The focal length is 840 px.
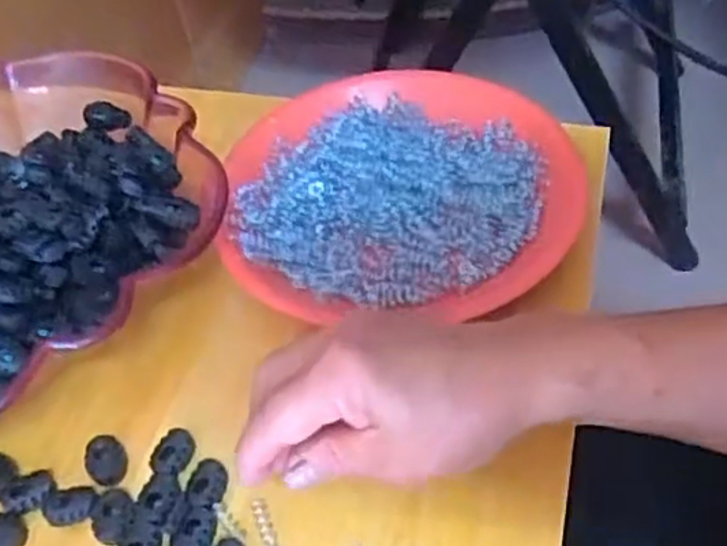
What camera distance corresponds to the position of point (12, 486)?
0.373m

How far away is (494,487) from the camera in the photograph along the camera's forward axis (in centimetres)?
33.4

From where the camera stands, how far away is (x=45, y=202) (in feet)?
1.336

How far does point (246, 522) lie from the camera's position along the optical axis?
355 millimetres

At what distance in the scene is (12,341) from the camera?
38.0 centimetres

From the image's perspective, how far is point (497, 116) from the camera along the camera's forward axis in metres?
0.480

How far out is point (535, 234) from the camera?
16.76 inches

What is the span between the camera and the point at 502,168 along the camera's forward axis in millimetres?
454

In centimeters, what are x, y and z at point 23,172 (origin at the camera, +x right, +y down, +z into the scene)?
(-16.6, -4.9, 42.1)

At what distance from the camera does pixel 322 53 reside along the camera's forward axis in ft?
5.077
